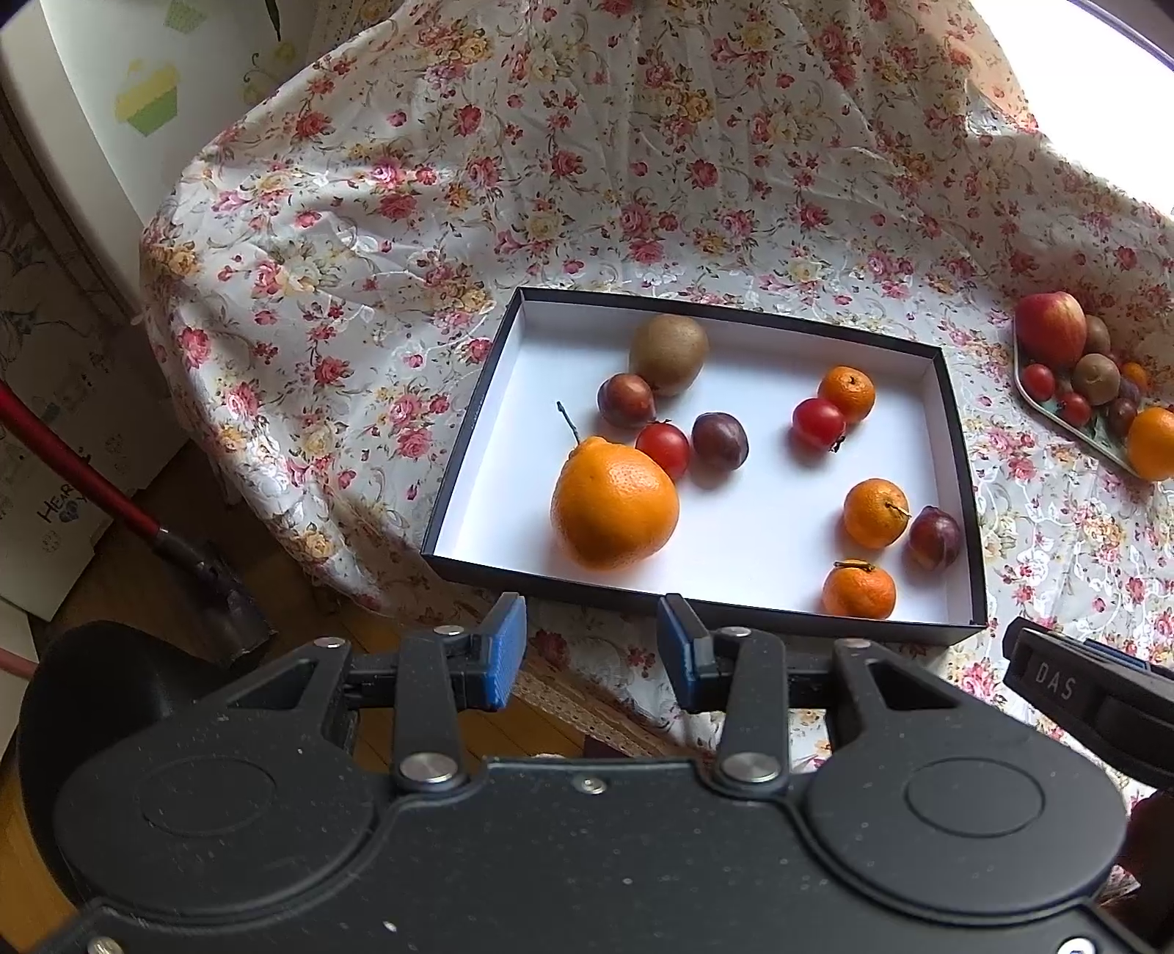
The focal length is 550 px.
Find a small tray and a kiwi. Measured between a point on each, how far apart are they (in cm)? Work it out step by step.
Small tray: at (1056, 423), depth: about 34.4 cm
Kiwi: at (668, 354), depth: about 33.6 cm
Gap across the image: about 35.2 cm
Depth gap = 34.4 - 33.6 = 0.8 cm
Distance = sqrt(gap across the image^2 + depth gap^2) = sqrt(35.2^2 + 0.8^2) = 35.2 cm
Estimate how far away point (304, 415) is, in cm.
36.0
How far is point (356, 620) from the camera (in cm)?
74.3
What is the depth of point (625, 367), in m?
0.38
